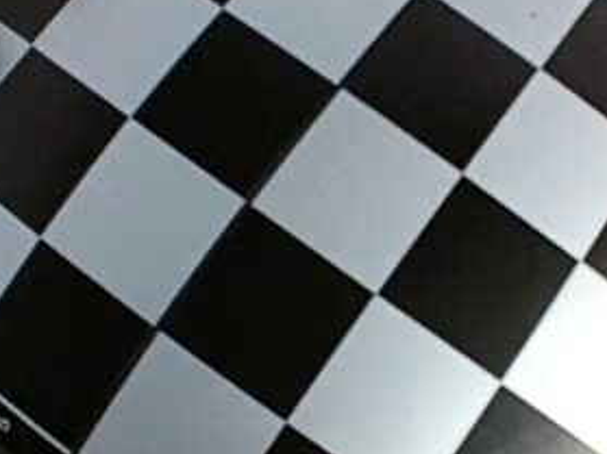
What's the depth to point (103,248)? I need it in centimetres. Round it. Leave out the unit.
=> 15
quick q: point (579,450) under 6.1 cm from the cam?
=> no
Is point (566,142) less than 37 cm from the camera?
=> yes
For this image, is point (347,368) less than 7.5 cm away from the camera?
=> no
